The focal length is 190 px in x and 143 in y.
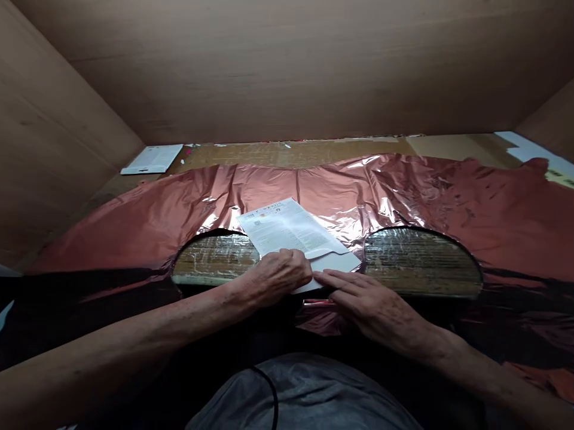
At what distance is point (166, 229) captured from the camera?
1.295 ft

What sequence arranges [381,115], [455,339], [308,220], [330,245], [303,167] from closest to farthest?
[455,339] < [330,245] < [308,220] < [303,167] < [381,115]

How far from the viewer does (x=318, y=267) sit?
1.023 ft

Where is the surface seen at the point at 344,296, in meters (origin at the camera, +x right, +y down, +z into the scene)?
(0.075, 0.141, 0.245)

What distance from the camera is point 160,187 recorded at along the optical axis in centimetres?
49.7

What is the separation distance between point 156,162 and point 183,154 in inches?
3.35

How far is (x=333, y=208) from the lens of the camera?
40.1cm

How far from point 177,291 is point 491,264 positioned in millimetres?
506

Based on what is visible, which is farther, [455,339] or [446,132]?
[446,132]

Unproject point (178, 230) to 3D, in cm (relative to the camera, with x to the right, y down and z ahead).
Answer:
(-22.6, 4.4, 38.9)

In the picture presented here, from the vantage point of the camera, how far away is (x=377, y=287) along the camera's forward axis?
0.256m

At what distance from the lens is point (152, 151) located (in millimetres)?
638

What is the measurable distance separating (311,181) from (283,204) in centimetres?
11.7

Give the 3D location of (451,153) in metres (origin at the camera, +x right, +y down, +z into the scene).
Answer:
(0.426, -0.212, 0.503)

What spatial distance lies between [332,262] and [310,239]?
0.212 ft

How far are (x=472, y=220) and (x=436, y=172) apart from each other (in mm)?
174

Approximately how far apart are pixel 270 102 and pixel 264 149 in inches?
6.24

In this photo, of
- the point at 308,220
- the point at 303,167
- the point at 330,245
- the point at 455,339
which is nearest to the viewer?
the point at 455,339

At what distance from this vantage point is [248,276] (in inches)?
8.94

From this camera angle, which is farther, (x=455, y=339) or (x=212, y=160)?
(x=212, y=160)

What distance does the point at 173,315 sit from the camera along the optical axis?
0.599ft

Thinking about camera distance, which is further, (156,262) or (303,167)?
(303,167)

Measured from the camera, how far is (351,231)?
0.358m
